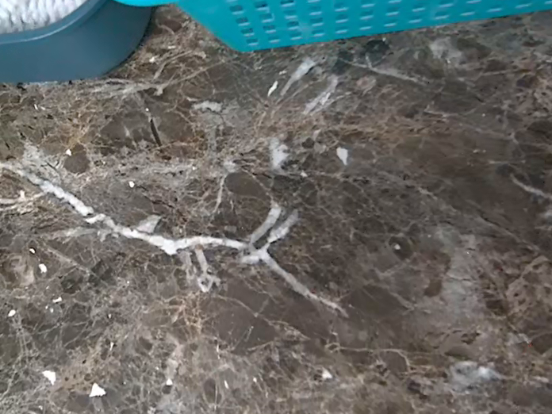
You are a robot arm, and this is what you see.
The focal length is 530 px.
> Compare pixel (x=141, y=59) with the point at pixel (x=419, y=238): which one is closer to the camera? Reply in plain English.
The point at pixel (x=419, y=238), it seems.
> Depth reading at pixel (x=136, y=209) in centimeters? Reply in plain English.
The camera is 28.1 centimetres from pixel (x=136, y=209).
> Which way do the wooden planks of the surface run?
There are no wooden planks; the surface looks like brown marble with pale veins.
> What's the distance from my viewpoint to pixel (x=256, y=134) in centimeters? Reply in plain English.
28.4 centimetres from the camera.
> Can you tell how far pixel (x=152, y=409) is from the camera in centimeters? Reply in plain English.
That's 25.4 centimetres.
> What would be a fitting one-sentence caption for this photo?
A veined stone-look surface stretches out below two containers that are partly cut off by the top of the frame.
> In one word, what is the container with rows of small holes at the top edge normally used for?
Storage
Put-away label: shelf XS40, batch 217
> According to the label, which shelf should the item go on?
Shelf XS40
